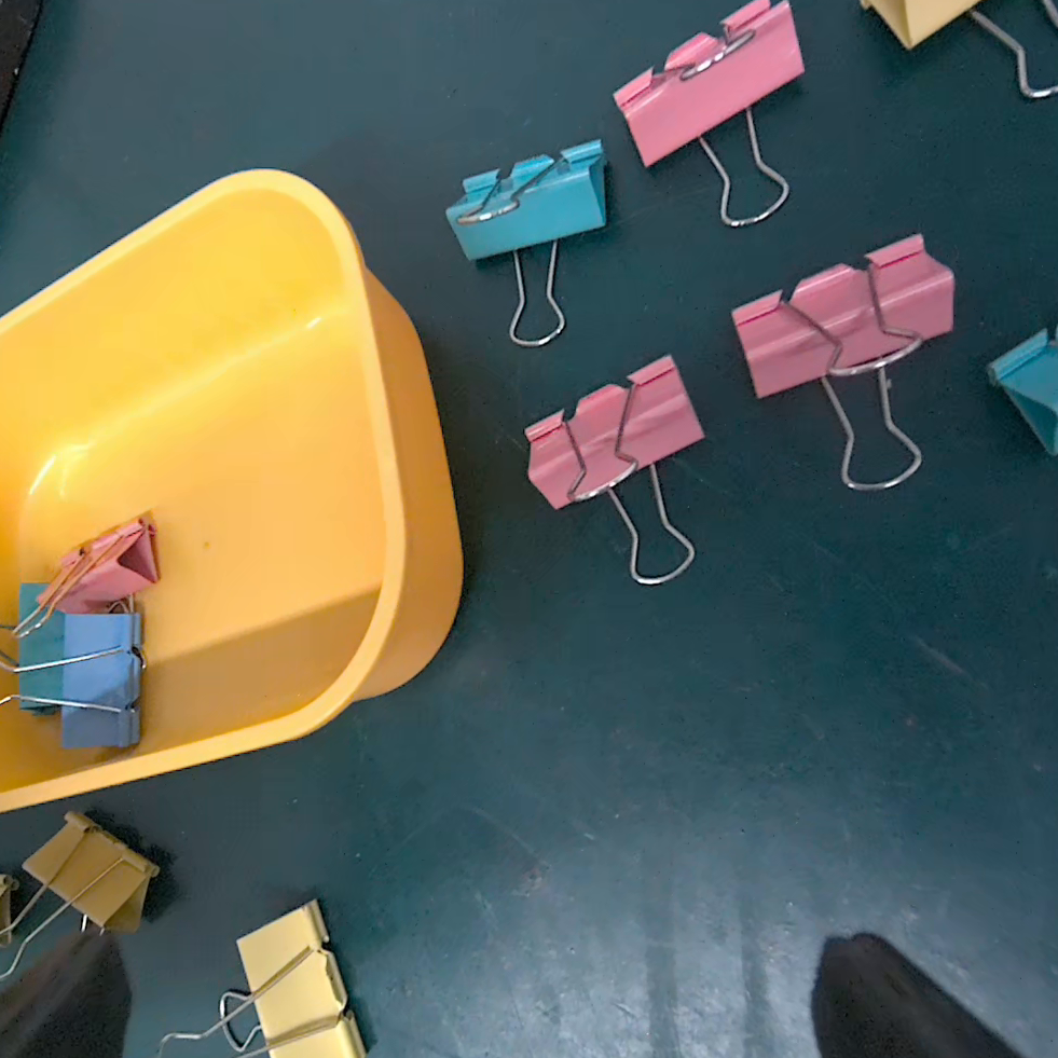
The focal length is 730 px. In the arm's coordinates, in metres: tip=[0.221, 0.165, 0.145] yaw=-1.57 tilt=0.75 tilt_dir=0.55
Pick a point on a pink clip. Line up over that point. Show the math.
Pink clip: at (117, 567)
Spot straight below the gripper: (655, 819)
Offset right in the image ~ -0.210 m
Offset up in the image ~ 0.079 m
Image right, in the arm's axes = (cos(yaw), sin(yaw)) = (cos(-1.57), sin(-1.57)) = (0.001, -1.000)
Image up, in the arm's axes = (-sin(yaw), cos(yaw)) = (1.000, 0.001)
Move = offset right * image right + offset up * image up = -0.210 * (0.001, -1.000) + 0.079 * (1.000, 0.001) = (0.079, 0.210) m
Target = tip + move = (0.221, 0.165) + (0.079, 0.210) = (0.300, 0.375) m
Length of the move = sqrt(0.079**2 + 0.210**2) = 0.224 m
Lined up to begin with (within 0.02 m)? 0.224 >= 0.02, so no
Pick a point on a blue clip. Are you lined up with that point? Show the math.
Blue clip: at (94, 675)
Spot straight below the gripper: (655, 819)
Offset right in the image ~ -0.220 m
Offset up in the image ~ 0.038 m
Image right, in the arm's axes = (cos(yaw), sin(yaw)) = (cos(-1.57), sin(-1.57)) = (0.001, -1.000)
Image up, in the arm's axes = (-sin(yaw), cos(yaw)) = (1.000, 0.001)
Move = offset right * image right + offset up * image up = -0.220 * (0.001, -1.000) + 0.038 * (1.000, 0.001) = (0.038, 0.220) m
Target = tip + move = (0.221, 0.165) + (0.038, 0.220) = (0.259, 0.385) m
Length of the move = sqrt(0.038**2 + 0.220**2) = 0.223 m
Lined up (within 0.02 m)? 0.223 >= 0.02, so no
